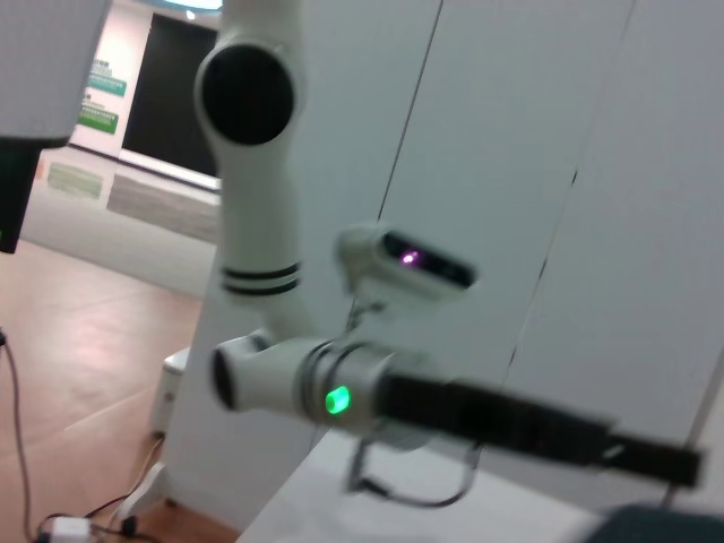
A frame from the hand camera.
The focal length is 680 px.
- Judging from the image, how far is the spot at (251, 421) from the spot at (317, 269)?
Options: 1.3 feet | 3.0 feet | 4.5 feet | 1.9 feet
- 1.3 feet
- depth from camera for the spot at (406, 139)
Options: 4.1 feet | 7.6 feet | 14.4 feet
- 4.1 feet
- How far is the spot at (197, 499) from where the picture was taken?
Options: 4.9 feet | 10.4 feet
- 4.9 feet
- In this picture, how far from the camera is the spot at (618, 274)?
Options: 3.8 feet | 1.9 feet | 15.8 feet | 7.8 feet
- 3.8 feet
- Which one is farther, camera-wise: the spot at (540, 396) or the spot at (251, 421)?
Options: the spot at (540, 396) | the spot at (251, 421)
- the spot at (251, 421)
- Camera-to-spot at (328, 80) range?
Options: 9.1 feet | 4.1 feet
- 4.1 feet
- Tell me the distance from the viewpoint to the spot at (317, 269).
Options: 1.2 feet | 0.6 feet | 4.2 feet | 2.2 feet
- 4.2 feet
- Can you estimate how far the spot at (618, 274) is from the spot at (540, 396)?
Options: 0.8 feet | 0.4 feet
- 0.8 feet
